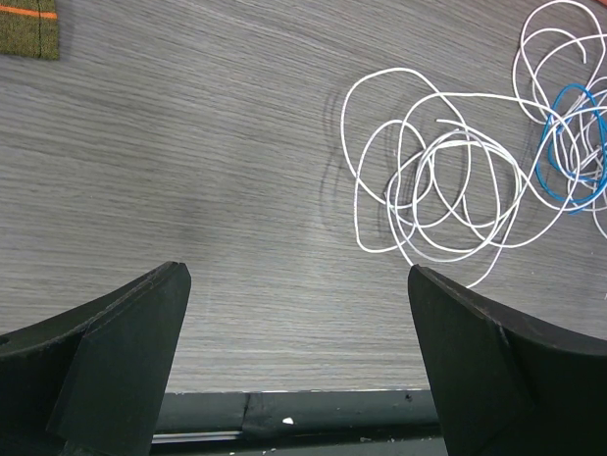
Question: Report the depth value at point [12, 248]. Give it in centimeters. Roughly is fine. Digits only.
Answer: 19

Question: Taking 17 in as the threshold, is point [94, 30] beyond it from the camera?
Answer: nope

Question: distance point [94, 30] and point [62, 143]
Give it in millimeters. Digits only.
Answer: 58

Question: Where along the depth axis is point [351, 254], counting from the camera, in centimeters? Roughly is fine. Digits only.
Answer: 26

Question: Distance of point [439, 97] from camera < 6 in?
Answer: nope

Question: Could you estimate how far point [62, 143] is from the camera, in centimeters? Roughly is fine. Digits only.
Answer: 19

